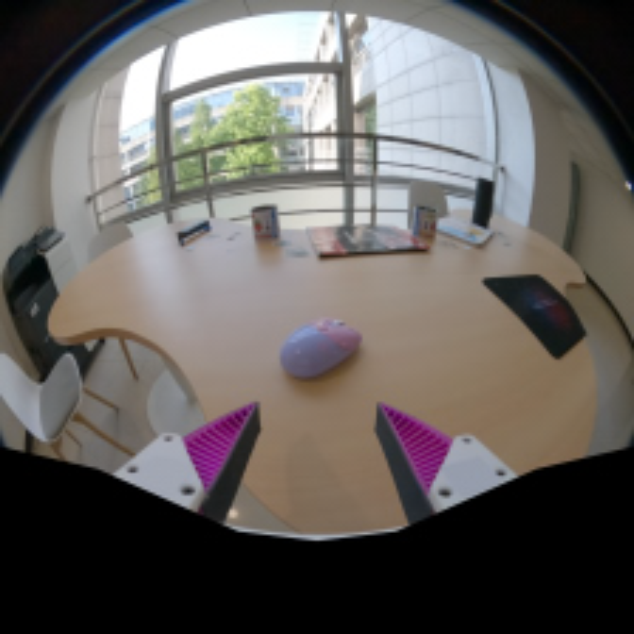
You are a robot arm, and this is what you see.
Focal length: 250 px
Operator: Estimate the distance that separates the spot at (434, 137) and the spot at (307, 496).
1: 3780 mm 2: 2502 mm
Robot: 2
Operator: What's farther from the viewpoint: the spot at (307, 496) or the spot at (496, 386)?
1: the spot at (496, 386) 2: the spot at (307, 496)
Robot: 1
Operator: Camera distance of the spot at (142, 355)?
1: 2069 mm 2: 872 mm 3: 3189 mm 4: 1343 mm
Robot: 4
